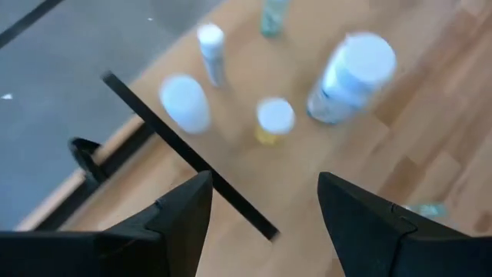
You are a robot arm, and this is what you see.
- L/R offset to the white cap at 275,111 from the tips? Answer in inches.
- Right: 0.4 inches.
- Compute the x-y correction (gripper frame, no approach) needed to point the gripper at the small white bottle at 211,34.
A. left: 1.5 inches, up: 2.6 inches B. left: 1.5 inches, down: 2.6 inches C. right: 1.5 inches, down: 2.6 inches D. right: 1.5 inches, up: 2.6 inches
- A. left: 1.5 inches, up: 2.6 inches
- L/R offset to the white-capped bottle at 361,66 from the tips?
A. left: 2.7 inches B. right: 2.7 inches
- B. right: 2.7 inches
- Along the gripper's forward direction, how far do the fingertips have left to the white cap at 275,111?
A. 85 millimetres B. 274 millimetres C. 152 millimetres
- A. 85 millimetres
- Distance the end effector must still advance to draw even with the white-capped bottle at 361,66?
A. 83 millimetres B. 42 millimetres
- A. 83 millimetres
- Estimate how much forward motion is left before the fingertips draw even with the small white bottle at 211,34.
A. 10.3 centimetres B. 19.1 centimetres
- A. 10.3 centimetres
